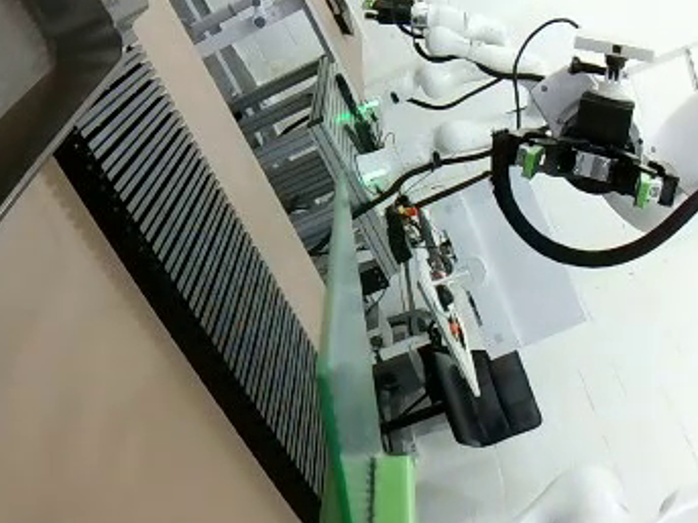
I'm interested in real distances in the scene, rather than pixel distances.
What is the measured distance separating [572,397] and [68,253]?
3.82 m

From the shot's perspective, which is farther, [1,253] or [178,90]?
[178,90]

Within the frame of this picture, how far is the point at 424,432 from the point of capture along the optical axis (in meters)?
4.15

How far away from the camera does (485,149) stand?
7.661 feet

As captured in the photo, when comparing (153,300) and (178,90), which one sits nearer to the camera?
(153,300)

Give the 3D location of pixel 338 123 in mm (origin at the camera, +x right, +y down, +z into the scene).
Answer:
(-32, -471, 2484)

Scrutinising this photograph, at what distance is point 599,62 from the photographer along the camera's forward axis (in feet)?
2.12

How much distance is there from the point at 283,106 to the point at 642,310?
2.60m

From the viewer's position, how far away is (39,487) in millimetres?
306

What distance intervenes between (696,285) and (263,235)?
155.83 inches

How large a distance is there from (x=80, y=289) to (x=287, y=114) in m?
2.28

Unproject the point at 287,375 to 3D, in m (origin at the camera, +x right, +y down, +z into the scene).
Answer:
(-0.051, 0.095, 0.613)

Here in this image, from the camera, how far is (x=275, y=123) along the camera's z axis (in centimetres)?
266.9

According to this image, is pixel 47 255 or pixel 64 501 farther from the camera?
pixel 47 255

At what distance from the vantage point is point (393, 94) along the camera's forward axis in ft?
9.99

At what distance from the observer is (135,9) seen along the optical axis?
20.73 inches

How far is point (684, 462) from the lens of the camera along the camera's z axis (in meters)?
3.24
